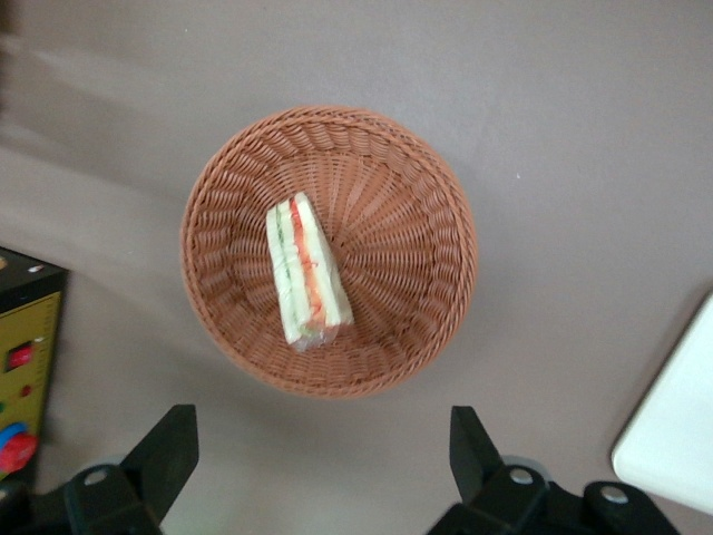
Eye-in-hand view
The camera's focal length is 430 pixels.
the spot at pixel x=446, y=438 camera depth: 52.7 cm
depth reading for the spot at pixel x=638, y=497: 9.3 cm
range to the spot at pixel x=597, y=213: 45.1 cm
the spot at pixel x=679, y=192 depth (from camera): 44.1 cm
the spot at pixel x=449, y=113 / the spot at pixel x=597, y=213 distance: 18.8 cm
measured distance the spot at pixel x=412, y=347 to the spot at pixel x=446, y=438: 15.3 cm
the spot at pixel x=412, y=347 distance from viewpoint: 45.4 cm
